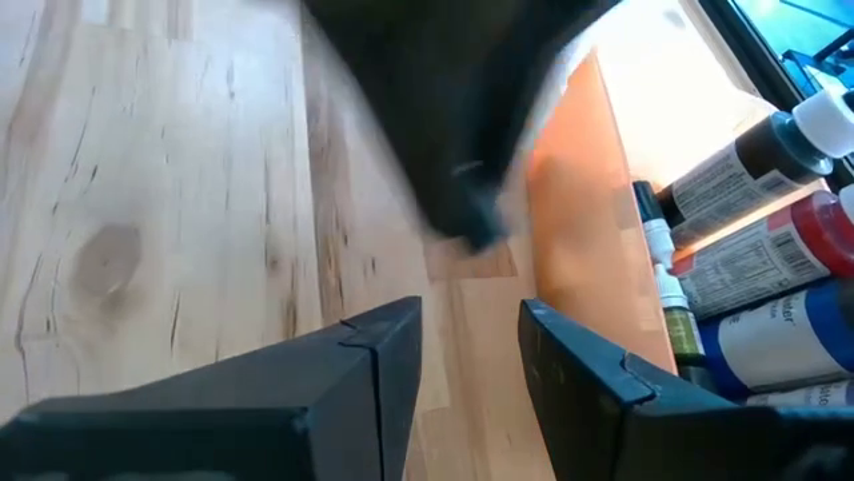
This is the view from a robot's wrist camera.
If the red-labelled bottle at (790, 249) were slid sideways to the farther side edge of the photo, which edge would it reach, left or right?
left

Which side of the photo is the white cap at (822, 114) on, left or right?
right

